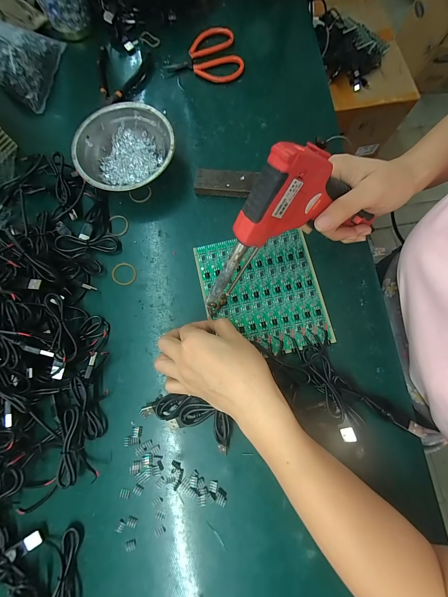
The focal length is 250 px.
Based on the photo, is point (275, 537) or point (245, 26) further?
point (245, 26)

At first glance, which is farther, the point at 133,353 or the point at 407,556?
the point at 133,353

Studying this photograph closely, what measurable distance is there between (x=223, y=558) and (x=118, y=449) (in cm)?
15.5

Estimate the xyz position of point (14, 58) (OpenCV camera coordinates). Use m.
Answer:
(-0.281, -0.323, 0.336)

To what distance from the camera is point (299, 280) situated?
0.31m

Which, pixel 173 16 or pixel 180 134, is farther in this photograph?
pixel 173 16

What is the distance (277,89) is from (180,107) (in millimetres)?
145

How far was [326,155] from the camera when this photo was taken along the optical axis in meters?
0.20

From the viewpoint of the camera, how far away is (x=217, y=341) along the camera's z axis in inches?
9.07

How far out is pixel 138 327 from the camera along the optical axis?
30.9cm

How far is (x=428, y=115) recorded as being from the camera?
1.26 metres

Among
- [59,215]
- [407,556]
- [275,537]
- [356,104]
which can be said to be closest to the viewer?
[407,556]

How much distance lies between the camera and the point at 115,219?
0.34m

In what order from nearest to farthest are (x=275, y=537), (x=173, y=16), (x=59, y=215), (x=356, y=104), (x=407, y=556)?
1. (x=407, y=556)
2. (x=275, y=537)
3. (x=59, y=215)
4. (x=173, y=16)
5. (x=356, y=104)

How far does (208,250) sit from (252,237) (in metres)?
0.12

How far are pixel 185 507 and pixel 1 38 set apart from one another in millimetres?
624

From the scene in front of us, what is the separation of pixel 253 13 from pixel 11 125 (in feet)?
1.48

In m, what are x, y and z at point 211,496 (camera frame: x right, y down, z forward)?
(-0.013, 0.211, 0.267)

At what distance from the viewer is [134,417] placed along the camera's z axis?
28.6 centimetres

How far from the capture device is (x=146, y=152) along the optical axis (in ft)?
1.14

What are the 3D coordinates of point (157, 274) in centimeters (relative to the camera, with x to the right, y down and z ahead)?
(-8.5, -3.1, 32.1)

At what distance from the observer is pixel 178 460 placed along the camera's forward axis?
278mm

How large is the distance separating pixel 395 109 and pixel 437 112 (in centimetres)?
85.0
